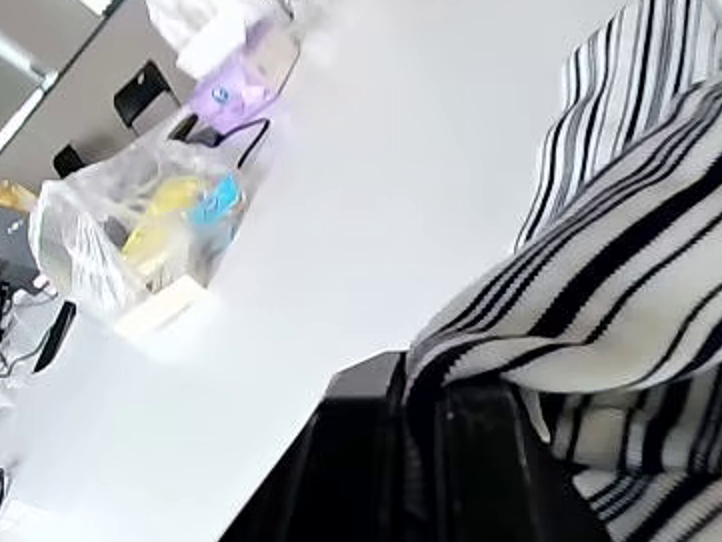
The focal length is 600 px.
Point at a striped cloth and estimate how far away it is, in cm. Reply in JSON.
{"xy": [703, 343], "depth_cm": 10.4}
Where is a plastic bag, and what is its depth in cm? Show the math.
Location: (143, 219)
Edges: (42, 273), (238, 178)
Span in the image = sqrt((238 - 42)^2 + (273 - 178)^2) = 218 px
True span: about 18.9 cm
Distance = focal length * true span / span in the image = 600 * 18.9 / 218 = 52.0 cm
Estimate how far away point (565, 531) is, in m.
0.062
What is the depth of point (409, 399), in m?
0.083
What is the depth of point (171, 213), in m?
0.568
